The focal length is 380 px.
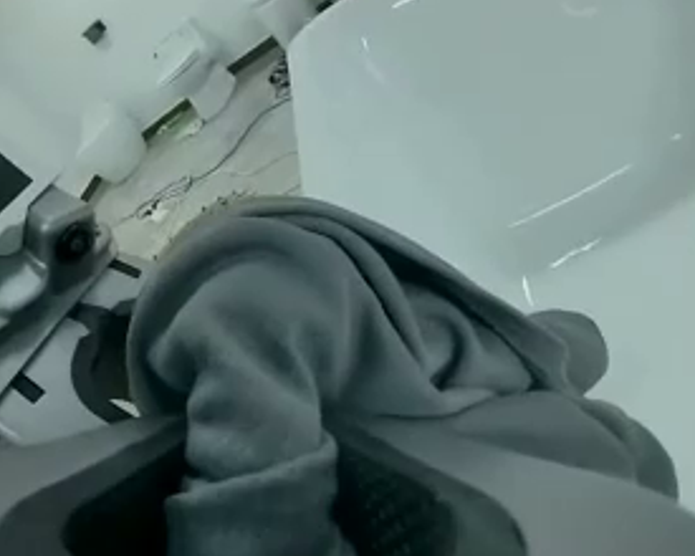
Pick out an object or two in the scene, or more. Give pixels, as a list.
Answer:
- cloth (307, 329)

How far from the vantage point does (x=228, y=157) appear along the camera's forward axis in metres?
1.770

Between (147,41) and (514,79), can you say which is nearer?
(514,79)

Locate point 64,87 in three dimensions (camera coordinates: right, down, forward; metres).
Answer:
(-2.446, -1.645, 2.479)

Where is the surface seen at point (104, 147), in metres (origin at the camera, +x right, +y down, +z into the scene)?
(-1.878, -0.994, 2.463)

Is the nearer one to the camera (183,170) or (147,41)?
(183,170)

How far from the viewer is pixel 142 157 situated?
275.3cm

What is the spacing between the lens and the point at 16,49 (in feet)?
6.888

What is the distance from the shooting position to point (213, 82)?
90.92 inches

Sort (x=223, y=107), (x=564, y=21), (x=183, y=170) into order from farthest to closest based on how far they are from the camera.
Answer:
(x=223, y=107) > (x=183, y=170) > (x=564, y=21)

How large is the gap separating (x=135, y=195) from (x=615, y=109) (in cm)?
252.7

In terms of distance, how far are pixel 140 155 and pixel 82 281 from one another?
10.522ft

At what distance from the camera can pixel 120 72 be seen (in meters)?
2.519

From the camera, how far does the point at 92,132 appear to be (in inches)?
94.72

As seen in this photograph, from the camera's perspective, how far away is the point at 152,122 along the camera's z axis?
2939 mm

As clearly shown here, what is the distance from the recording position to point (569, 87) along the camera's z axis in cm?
51.2

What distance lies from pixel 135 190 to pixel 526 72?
2557 millimetres

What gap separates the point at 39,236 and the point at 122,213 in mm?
2496
